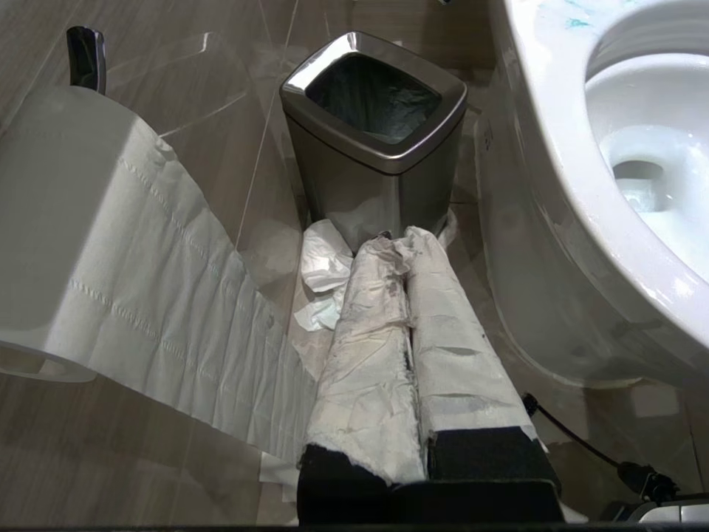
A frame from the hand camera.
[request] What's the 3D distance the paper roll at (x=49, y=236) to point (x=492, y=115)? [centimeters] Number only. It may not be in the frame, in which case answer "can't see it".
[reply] 81.8
